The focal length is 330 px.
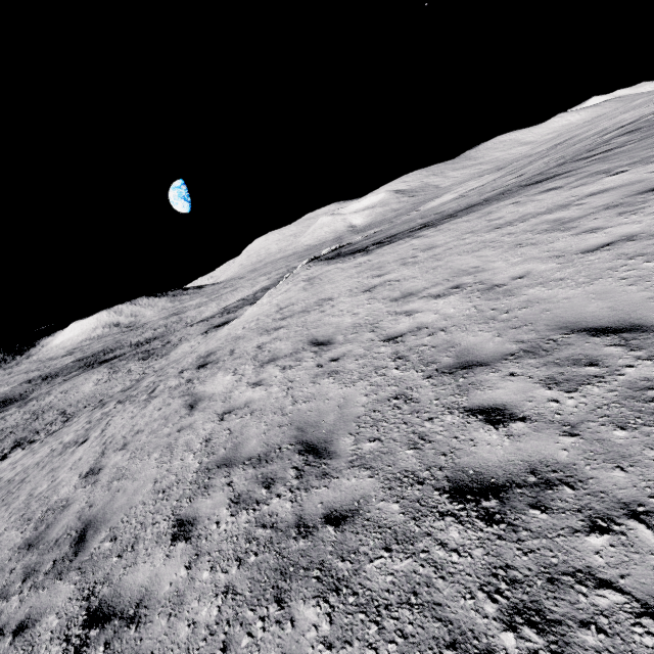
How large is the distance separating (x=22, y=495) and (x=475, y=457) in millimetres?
12480

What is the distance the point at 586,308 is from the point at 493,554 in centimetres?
390

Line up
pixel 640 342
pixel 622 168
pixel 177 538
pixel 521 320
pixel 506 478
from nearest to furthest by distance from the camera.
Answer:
pixel 506 478 → pixel 640 342 → pixel 177 538 → pixel 521 320 → pixel 622 168

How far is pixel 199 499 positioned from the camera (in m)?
4.70

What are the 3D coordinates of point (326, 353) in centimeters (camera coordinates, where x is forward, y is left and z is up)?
(781, 1, -62)

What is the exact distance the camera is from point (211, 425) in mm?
7160

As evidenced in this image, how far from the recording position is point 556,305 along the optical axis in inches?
201

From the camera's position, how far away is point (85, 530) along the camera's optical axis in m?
5.44

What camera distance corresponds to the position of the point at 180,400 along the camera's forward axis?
10.7 m

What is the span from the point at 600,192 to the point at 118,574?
1261cm

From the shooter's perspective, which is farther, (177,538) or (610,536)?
(177,538)

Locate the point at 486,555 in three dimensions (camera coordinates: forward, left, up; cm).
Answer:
(238, -117, -167)

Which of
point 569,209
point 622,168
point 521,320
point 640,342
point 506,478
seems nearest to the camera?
point 506,478

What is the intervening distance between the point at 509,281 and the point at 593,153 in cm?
1188

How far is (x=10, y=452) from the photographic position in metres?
31.3

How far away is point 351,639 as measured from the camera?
2.27 m

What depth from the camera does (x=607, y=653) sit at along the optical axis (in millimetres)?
1704

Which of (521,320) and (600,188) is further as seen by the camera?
(600,188)

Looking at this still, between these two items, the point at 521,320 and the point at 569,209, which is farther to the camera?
the point at 569,209

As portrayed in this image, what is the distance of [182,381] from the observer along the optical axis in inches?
525

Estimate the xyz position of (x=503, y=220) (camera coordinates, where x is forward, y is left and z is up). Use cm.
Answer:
(1040, -561, 340)

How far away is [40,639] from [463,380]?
575 cm

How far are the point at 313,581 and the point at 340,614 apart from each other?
1.32ft
